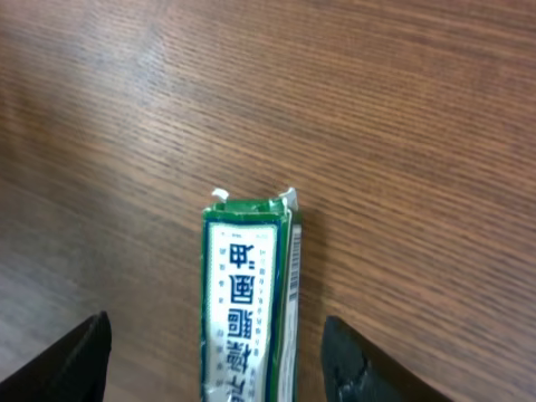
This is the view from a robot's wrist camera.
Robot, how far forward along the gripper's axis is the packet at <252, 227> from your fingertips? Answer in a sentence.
The forward distance from the fingertips along the gripper's axis to the packet at <252, 227> is 1.0in.
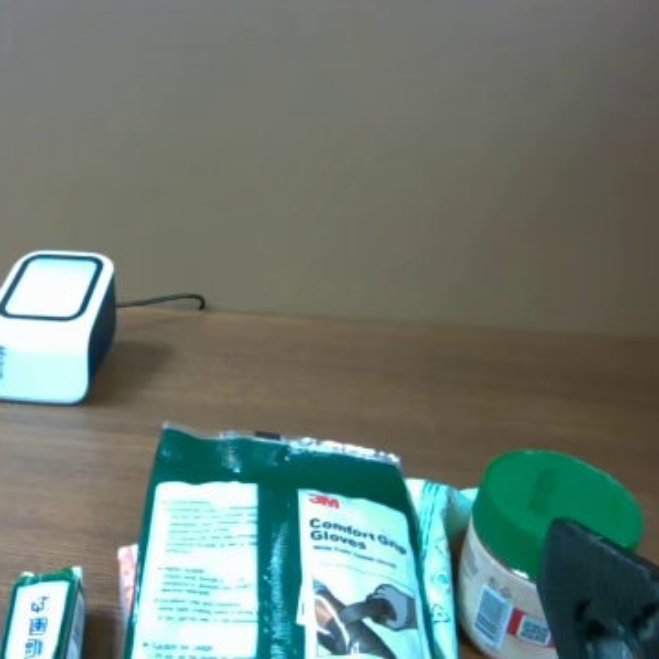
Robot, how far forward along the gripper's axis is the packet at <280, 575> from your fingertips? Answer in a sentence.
The forward distance from the fingertips along the gripper's axis to the packet at <280, 575> is 4.6in.
